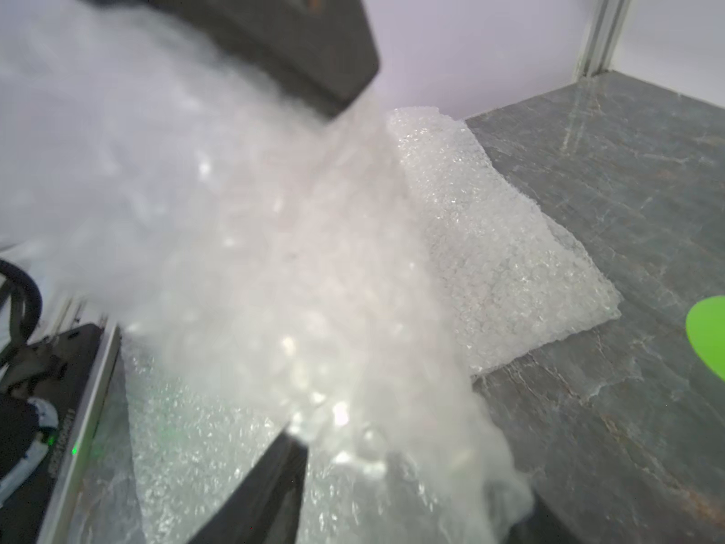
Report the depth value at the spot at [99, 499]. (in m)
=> 0.208 m
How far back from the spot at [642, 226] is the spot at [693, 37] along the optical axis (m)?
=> 0.115 m
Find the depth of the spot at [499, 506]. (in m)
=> 0.072 m
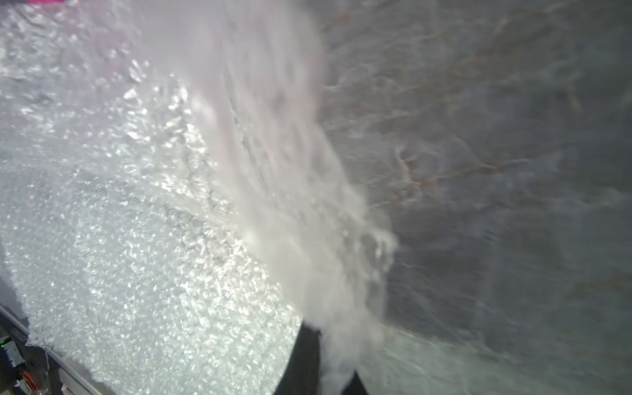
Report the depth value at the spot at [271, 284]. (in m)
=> 0.122 m
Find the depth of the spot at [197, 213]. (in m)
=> 0.126 m
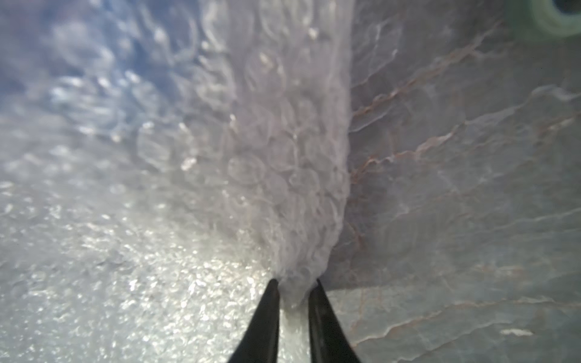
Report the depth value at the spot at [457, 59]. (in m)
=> 0.065 m
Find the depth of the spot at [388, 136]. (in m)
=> 0.074 m
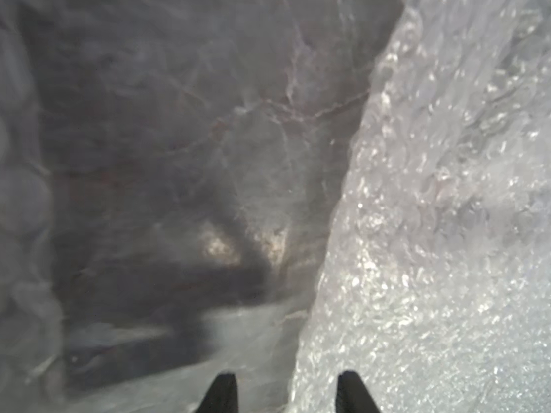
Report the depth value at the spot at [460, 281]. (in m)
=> 0.149 m
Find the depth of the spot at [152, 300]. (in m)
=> 0.087 m
